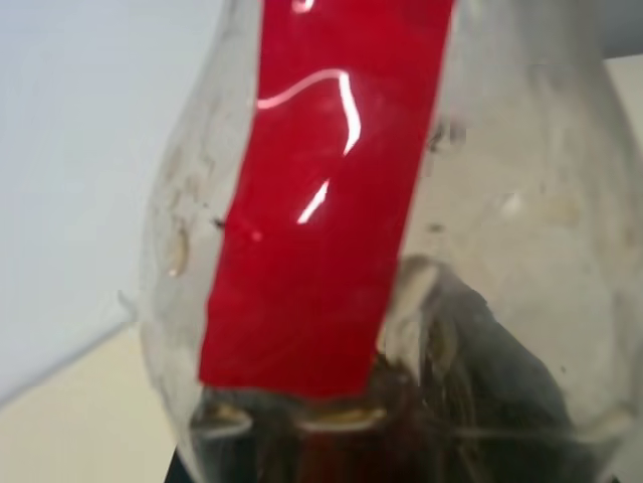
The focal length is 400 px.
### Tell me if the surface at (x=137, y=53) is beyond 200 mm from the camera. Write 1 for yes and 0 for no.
1

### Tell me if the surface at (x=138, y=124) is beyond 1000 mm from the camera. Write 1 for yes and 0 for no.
0

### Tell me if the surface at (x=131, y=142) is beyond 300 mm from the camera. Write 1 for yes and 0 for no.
1

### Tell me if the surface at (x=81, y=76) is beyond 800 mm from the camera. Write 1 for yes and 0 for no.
0

